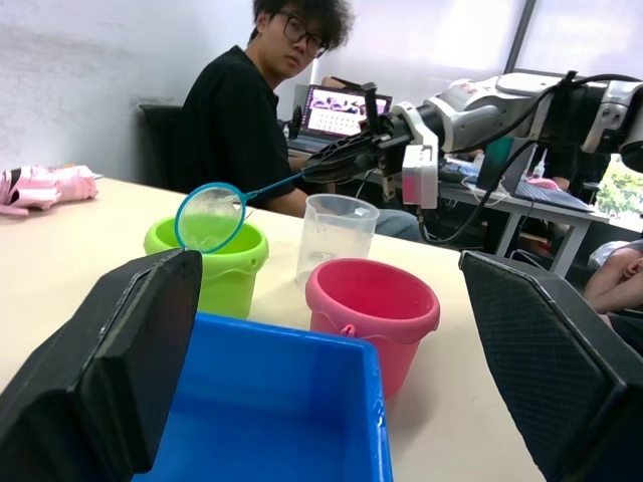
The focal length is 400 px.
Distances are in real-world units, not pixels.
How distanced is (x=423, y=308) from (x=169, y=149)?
0.82m

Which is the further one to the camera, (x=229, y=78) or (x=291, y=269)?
(x=229, y=78)

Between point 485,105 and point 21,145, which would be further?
point 21,145

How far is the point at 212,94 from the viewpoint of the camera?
0.88m

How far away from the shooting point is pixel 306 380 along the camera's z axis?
0.27m

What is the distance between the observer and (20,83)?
68.2 centimetres

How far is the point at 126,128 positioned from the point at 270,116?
0.34 metres

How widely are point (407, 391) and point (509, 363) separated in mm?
288

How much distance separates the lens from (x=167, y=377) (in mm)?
76

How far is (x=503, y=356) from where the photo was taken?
80 mm

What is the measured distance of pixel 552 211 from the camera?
1102mm

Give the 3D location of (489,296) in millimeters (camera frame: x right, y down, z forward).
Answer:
(38, 12, 85)

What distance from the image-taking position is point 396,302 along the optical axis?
14.60 inches

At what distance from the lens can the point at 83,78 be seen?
79.8 centimetres

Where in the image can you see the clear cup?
[336,241]

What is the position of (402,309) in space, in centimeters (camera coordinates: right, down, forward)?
(8.0, 6.3, 36.5)

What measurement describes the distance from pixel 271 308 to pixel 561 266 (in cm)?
107.2

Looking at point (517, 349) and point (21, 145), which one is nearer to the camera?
point (517, 349)
